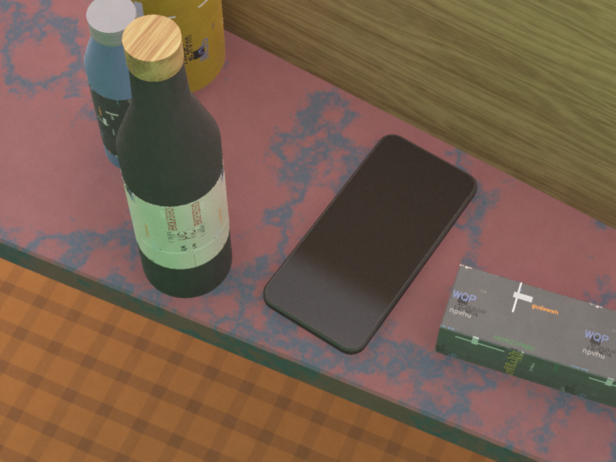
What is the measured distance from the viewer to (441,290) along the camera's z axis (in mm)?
831

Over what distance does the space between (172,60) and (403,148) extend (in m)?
0.273

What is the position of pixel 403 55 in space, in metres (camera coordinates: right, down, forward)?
(0.063, -0.116, 0.839)

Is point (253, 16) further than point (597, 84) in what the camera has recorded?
Yes

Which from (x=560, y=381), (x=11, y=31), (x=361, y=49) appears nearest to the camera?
(x=560, y=381)

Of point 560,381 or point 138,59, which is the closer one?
point 138,59

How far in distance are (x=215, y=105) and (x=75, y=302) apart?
73.6 cm

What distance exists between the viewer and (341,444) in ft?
4.890

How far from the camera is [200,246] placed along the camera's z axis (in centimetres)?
77.5

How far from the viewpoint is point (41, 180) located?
34.35 inches

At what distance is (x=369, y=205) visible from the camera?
2.801ft

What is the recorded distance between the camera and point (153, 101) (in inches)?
26.16

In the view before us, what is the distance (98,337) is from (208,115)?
2.921 ft

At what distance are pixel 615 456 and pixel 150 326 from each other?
0.880 meters

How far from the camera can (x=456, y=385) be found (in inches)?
31.39

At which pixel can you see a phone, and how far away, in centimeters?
(369, 243), 83.9 centimeters

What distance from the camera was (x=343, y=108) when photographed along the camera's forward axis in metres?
0.904

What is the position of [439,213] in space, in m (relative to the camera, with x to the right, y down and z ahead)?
(0.088, -0.012, 0.851)
